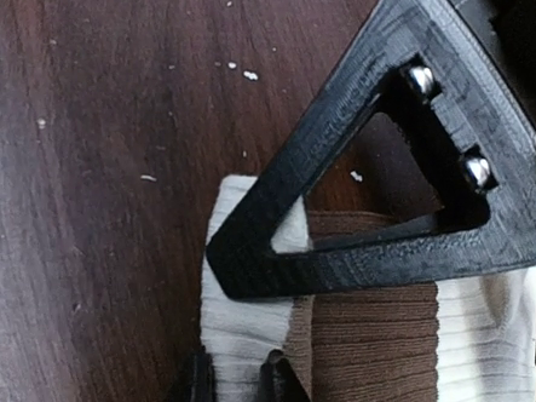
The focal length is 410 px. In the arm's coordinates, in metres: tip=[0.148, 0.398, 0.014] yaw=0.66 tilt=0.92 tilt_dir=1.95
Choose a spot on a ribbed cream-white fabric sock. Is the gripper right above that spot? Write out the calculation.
Ribbed cream-white fabric sock: at (486, 314)
Going straight down, the gripper lands at: (235, 367)
Offset right in the image ≈ 0.112 m
Offset up in the image ≈ 0.006 m
Image right, in the arm's axes = (cos(yaw), sin(yaw)) = (cos(0.66), sin(0.66)) = (0.790, 0.613)
Image up, in the arm's axes = (-sin(yaw), cos(yaw)) = (-0.613, 0.790)
Move = offset right · image right + offset up · image up = 0.112 · (0.790, 0.613) + 0.006 · (-0.613, 0.790) = (0.085, 0.073) m
Goal = tip + move = (0.148, 0.398) + (0.085, 0.073) = (0.233, 0.471) m
Distance to move = √(0.085² + 0.073²) = 0.112 m
Lined up (within 0.02 m)? 0.112 ≥ 0.02, so no
